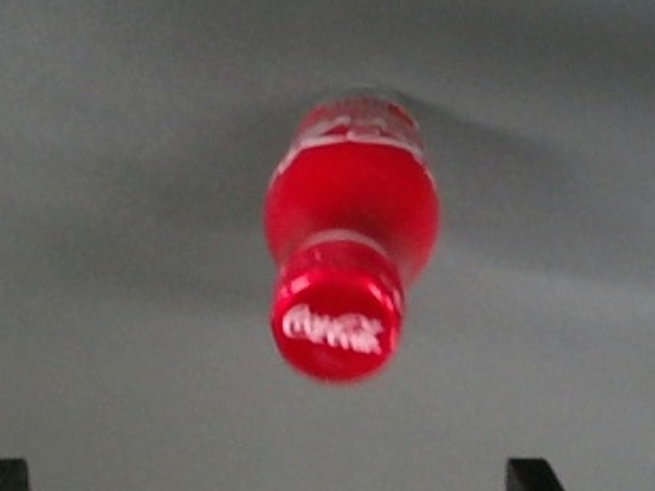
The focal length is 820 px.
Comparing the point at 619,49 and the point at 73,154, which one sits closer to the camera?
the point at 619,49

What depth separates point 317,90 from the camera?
13.14 inches

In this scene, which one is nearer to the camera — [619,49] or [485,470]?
[619,49]

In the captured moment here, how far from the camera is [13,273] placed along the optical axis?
0.37m

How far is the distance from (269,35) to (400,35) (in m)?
0.05

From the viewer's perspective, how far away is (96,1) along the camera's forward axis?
32.8cm

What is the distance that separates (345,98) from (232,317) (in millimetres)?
110

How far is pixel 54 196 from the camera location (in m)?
0.35

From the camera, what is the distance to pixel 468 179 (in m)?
0.34

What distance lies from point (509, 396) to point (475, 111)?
129 millimetres

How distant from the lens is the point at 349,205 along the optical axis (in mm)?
208

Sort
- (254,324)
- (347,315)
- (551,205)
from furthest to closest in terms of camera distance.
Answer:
(254,324) → (551,205) → (347,315)

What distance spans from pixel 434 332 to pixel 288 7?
0.15 m

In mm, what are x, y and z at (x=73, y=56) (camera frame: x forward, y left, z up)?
(335, 106, 79)

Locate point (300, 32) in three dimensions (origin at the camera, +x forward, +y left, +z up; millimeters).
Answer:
(327, 11, 86)

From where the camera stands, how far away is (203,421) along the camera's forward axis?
0.39 m

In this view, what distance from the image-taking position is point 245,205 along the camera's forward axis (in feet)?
1.15

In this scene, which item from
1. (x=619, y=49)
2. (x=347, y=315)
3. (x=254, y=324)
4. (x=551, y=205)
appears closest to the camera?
(x=347, y=315)

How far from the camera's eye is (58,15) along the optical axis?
0.33m

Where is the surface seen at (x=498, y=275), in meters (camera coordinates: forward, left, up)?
(0.354, -0.073, -0.012)

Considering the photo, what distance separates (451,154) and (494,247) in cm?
4.5

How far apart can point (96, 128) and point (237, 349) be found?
0.379 ft

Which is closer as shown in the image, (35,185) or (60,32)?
(60,32)
